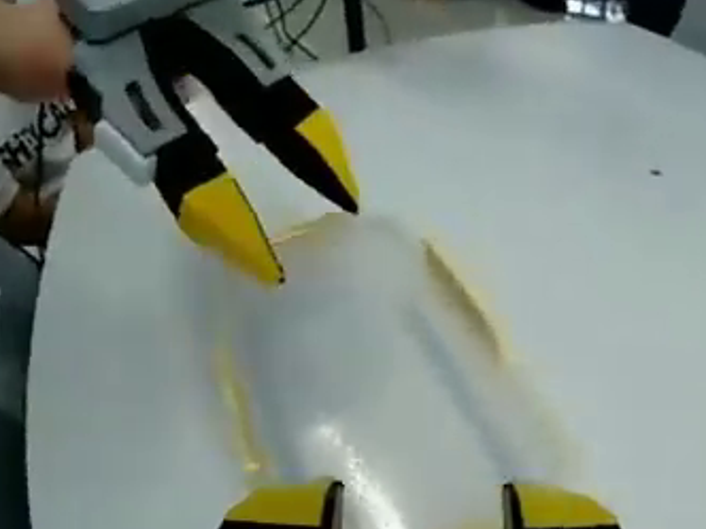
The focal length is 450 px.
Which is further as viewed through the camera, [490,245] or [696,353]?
[490,245]

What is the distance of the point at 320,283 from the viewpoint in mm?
311

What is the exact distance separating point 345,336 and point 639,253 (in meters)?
0.22

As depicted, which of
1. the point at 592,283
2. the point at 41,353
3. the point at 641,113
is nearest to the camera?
the point at 592,283

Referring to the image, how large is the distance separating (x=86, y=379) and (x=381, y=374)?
21.5 cm

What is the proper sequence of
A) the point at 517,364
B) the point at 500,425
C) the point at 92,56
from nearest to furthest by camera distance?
the point at 92,56, the point at 500,425, the point at 517,364

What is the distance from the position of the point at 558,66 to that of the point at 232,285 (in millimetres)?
566

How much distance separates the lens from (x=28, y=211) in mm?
593

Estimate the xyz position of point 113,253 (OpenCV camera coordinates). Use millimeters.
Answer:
(-225, -12, 382)

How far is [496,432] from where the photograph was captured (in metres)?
0.21

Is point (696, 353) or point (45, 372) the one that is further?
point (45, 372)

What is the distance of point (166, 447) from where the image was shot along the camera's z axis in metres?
0.23

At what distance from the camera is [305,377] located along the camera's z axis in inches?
10.16

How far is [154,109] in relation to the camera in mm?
157

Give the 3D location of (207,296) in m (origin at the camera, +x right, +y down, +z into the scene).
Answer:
(-0.107, 0.022, 0.320)

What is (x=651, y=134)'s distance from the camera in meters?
0.42

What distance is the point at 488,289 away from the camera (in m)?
0.28

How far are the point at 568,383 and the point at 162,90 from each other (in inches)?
9.79

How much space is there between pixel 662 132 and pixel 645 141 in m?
0.04

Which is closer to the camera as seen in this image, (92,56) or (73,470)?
(92,56)

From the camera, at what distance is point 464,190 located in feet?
1.21

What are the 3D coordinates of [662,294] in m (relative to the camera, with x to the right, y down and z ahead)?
(0.212, 0.018, 0.258)

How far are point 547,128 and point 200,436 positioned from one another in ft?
1.42
